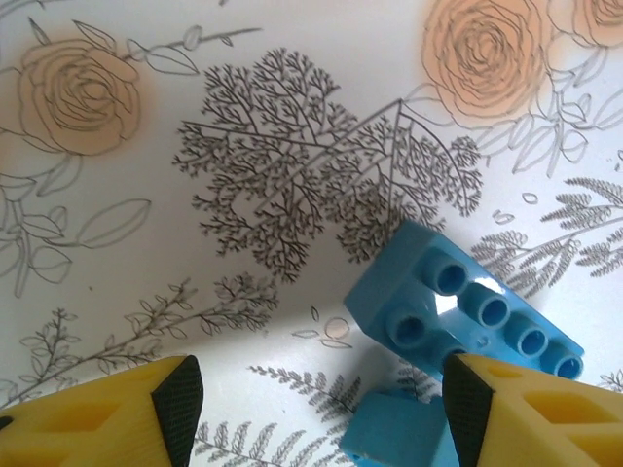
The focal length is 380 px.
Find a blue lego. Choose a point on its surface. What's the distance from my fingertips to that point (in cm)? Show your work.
Where the fingertips would meet: pixel (322, 372), depth ≈ 9.4 cm
Blue lego: pixel (424, 301), depth ≈ 10.2 cm
Forward = object depth - fingertip depth = 10.2 - 9.4 = 0.8 cm
Right of the fingertips ≈ 2.8 cm
Down from the fingertips ≈ -1.6 cm
Distance = √(forward² + right² + down²) = √(0.8² + 2.8² + (-1.6)²) = 3.3 cm
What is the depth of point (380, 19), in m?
0.097
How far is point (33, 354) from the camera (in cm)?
9.9
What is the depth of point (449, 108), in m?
0.106
